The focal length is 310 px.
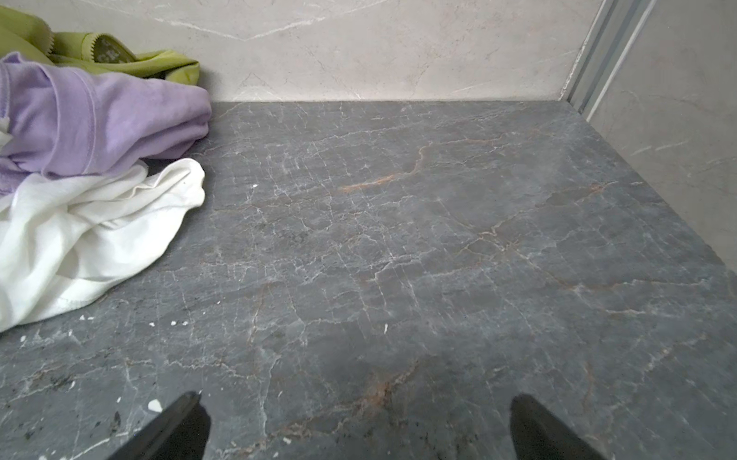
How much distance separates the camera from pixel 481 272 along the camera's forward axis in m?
0.23

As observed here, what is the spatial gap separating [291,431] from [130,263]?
160mm

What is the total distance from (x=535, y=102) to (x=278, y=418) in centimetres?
44.0

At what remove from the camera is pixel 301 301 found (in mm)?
213

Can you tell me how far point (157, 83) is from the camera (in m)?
0.29

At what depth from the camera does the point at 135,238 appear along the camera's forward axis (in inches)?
8.93

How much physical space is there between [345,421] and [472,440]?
0.07 meters

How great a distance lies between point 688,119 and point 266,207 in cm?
40.7

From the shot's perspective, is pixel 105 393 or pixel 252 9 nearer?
pixel 105 393

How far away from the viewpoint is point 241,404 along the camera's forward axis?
170 millimetres

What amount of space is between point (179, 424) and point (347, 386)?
0.367 feet

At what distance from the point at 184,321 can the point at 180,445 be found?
0.14 m

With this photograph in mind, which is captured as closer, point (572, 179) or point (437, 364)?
point (437, 364)

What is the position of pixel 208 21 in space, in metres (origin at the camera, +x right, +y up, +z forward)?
(-0.193, 0.237, 0.370)

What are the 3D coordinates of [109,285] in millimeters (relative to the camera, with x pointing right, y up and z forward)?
(-172, -34, 202)

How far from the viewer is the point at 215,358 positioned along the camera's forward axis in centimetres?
18.6

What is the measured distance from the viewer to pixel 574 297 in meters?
0.22

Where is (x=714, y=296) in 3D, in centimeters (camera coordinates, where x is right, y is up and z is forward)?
(23.9, -4.3, 22.4)

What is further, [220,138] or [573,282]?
[220,138]

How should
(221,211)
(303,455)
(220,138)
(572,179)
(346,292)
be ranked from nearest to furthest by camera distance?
1. (303,455)
2. (346,292)
3. (221,211)
4. (572,179)
5. (220,138)

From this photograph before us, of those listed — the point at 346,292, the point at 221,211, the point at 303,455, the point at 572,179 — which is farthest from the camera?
the point at 572,179

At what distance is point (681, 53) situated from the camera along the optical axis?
0.31 metres

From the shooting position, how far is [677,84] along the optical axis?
31.7cm
